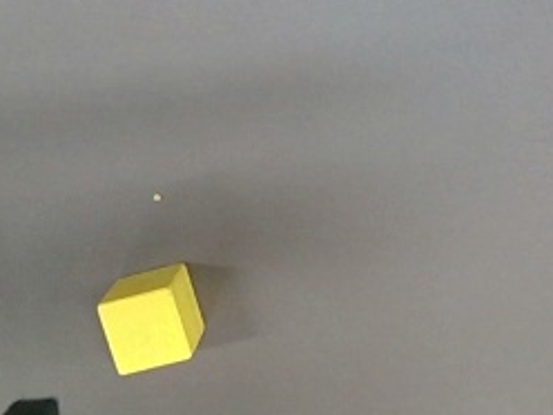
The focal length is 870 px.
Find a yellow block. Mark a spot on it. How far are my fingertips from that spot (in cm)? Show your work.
Where the fingertips would meet: at (316, 411), depth ≈ 16.4 cm
Yellow block: at (148, 320), depth ≈ 53.1 cm
Ahead = object depth − fingertip depth = 53.1 − 16.4 = 36.7 cm
Right of the fingertips ≈ -12.8 cm
Down from the fingertips ≈ 7.7 cm
Distance = √(ahead² + right² + down²) = √(36.7² + (-12.8)² + 7.7²) = 39.6 cm
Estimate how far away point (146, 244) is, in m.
0.58
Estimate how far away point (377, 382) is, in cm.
59.2
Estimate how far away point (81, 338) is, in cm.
59.0
